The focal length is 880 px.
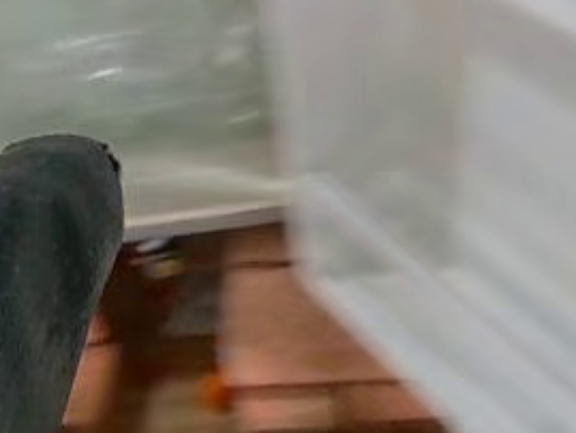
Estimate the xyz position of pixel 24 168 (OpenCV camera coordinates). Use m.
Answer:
(-0.025, -0.005, 0.084)

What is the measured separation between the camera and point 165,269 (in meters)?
1.020

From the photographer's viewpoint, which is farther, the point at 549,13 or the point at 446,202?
the point at 446,202

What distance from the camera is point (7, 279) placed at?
7.1 cm

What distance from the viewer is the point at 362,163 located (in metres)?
0.578

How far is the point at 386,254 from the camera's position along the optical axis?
0.584 m

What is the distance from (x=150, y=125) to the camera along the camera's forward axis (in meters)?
0.835

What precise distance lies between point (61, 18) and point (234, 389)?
0.367 m

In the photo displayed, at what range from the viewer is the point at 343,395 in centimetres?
81.1

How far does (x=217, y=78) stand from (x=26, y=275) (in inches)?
29.24

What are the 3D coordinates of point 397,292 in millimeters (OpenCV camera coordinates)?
(77, 53, 613)

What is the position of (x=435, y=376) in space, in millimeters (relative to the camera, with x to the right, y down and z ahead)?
(100, 107, 595)

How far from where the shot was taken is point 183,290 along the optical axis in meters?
1.018

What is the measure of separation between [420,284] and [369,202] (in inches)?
2.53

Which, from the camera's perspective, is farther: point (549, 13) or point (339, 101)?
point (339, 101)

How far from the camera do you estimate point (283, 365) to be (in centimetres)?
78.8

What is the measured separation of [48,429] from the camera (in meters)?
0.085

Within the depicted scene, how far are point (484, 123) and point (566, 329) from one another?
144mm

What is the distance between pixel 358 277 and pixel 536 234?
15.5 centimetres
